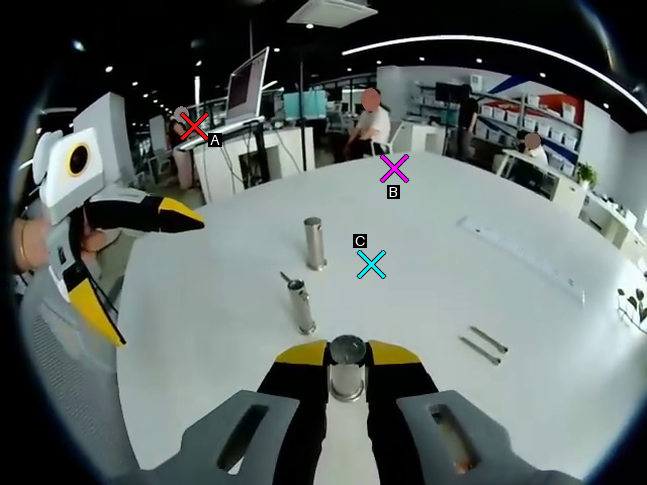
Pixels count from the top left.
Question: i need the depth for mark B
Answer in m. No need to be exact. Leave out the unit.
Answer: 0.6

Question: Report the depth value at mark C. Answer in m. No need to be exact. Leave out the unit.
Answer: 0.3

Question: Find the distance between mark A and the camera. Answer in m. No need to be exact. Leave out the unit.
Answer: 3.6

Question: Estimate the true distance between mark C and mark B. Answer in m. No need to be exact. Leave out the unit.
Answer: 0.5

